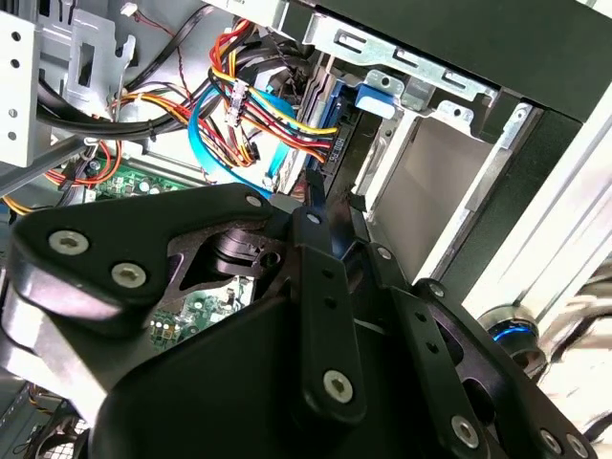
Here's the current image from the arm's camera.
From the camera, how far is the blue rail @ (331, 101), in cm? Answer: ~18.2cm
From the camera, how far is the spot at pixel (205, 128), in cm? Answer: ~26.6cm
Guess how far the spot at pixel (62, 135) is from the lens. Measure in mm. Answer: ~275mm
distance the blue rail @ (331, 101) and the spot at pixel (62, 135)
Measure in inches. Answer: ~8.3in
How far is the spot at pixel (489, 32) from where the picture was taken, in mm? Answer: ~145mm
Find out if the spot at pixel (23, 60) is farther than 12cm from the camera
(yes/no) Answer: Yes
